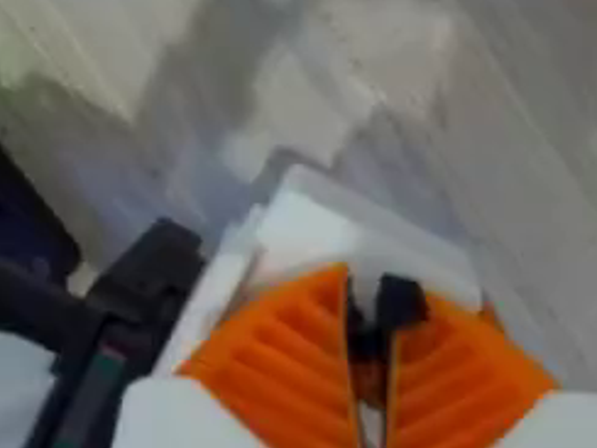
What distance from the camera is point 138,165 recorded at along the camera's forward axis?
0.390 meters

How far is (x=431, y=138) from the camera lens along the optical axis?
36.4 cm

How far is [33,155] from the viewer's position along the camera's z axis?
397mm

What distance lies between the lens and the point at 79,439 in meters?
0.202

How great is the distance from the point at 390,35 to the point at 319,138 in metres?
0.051

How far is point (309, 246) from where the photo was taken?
0.639 feet

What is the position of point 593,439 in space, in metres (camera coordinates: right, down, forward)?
(0.045, 0.033, 0.132)

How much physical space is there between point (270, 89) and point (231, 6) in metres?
0.036

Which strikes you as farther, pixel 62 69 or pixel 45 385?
pixel 62 69

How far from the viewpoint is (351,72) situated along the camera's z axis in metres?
0.363

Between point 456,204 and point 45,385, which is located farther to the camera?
point 456,204

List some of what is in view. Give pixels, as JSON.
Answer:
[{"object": "screw", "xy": [390, 302]}, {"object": "holder", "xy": [299, 199]}]

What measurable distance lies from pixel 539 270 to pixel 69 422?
0.228m

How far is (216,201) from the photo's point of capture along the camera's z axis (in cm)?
38.8

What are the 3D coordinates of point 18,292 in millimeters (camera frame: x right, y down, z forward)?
(-65, 16, 213)

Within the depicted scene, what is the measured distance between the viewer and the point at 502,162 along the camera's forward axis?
1.186 ft

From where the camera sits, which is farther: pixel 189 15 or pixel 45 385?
pixel 189 15
